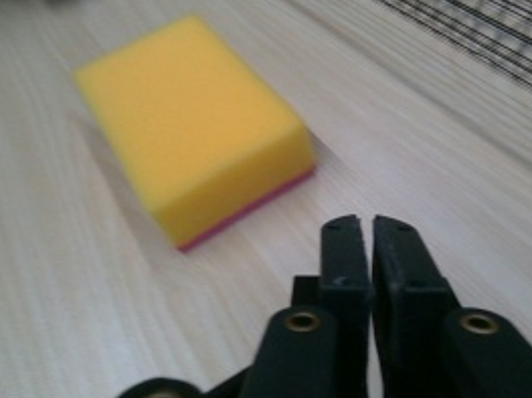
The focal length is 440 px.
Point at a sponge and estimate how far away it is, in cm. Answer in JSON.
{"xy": [193, 124], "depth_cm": 18.0}
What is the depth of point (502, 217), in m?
0.170
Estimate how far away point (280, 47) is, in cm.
24.8
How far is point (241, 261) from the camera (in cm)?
17.6
